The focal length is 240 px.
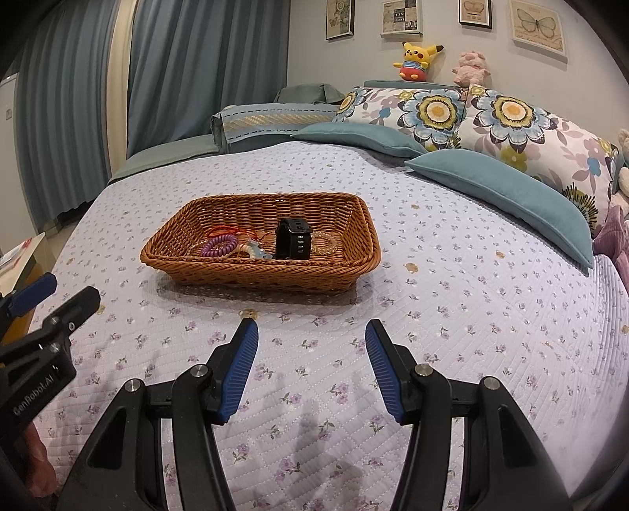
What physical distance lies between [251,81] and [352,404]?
2547mm

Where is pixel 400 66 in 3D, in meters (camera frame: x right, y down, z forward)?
(0.473, -1.067, 0.930)

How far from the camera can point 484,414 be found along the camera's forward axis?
49 mm

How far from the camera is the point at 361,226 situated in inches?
11.71

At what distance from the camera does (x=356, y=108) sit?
102.5 centimetres

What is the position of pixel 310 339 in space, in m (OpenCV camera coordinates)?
(-0.003, 0.075, 0.228)

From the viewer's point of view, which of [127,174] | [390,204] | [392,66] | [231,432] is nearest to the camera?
[231,432]

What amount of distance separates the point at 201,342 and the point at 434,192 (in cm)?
62.4

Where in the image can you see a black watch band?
[293, 238]

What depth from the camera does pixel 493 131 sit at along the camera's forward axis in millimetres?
564

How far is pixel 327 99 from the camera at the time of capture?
1.502m

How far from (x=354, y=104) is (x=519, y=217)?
976 millimetres

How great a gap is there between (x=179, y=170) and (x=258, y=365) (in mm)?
874

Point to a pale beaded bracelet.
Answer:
[324, 243]

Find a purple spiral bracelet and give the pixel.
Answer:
(220,245)

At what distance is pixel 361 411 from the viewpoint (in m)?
0.163

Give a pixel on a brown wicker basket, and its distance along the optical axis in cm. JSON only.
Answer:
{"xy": [260, 275], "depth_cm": 24.9}

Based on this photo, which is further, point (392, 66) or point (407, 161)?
point (392, 66)

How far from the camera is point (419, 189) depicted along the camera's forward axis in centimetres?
58.6

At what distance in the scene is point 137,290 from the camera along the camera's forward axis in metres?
0.261

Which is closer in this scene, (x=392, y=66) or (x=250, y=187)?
(x=250, y=187)
